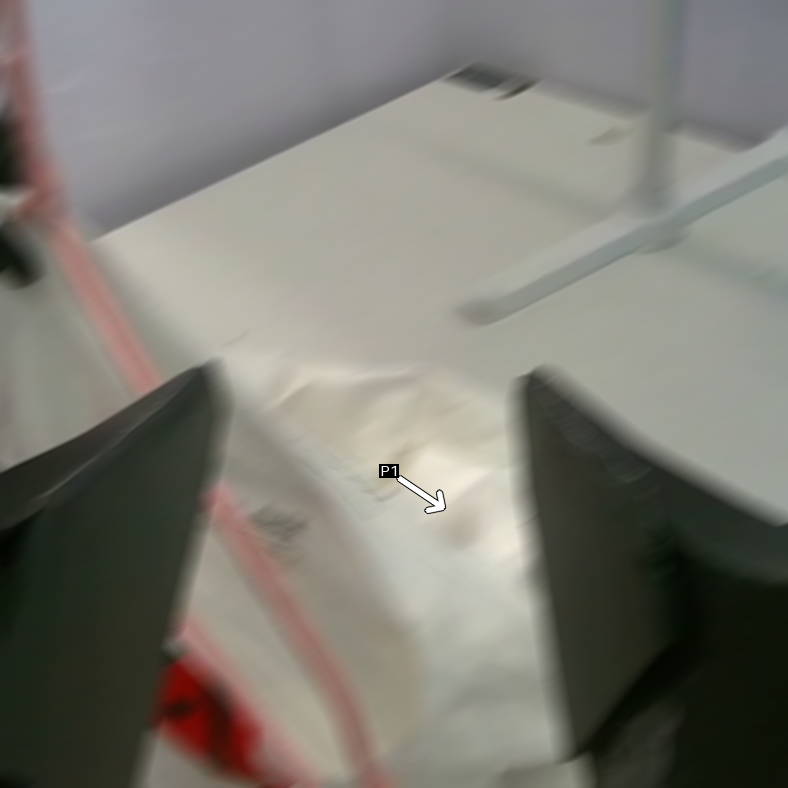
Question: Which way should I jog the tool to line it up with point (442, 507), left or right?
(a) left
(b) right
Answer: (b)

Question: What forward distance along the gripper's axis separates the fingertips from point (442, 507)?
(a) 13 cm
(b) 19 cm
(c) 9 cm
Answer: (c)

